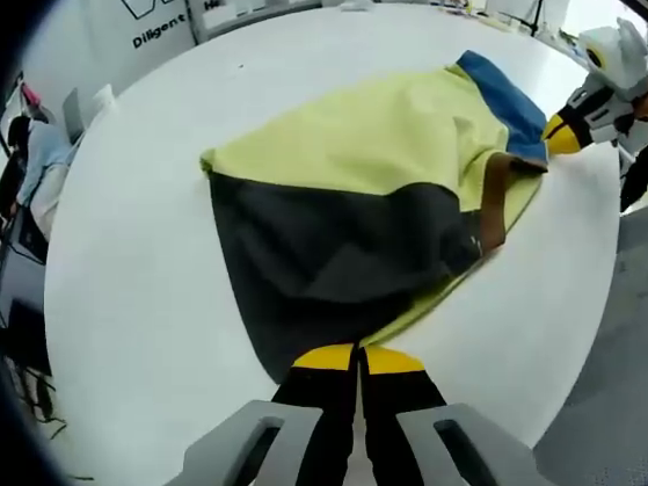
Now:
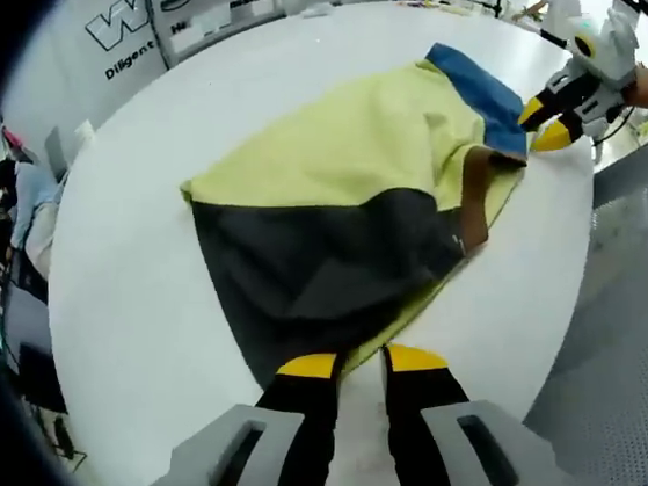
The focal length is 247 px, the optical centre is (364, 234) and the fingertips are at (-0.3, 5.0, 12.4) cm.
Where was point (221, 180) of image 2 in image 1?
[244, 154]
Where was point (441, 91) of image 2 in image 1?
[469, 97]
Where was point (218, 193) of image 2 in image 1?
[239, 166]
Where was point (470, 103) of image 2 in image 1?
[496, 114]
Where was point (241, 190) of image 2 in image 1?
[263, 167]
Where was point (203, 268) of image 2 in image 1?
[215, 241]
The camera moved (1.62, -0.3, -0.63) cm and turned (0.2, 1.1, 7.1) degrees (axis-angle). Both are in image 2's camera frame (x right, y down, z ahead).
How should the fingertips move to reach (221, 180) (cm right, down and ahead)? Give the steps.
In image 1: (244, 154)
Lens distortion: too large to triangulate
Depth by eye: about 16.2 cm
Right of the camera: about -10.8 cm
Down from the camera: about -4.1 cm
From the fingertips = (right, down, depth) - fingertips = (-10.8, -4.1, 16.2) - (-0.3, 5.0, 12.4) = (-10.5, -9.1, 3.8) cm
Between the fingers? no
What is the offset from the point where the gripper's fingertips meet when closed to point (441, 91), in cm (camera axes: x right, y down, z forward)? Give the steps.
In image 1: (469, 97)
Lens distortion: too large to triangulate
Depth by eye: about 24.2 cm
Right of the camera: about 9.0 cm
Down from the camera: about -16.7 cm
From the fingertips = (right, down, depth) - fingertips = (9.0, -16.7, 24.2) - (-0.3, 5.0, 12.4) = (9.3, -21.7, 11.8) cm
Between the fingers? no
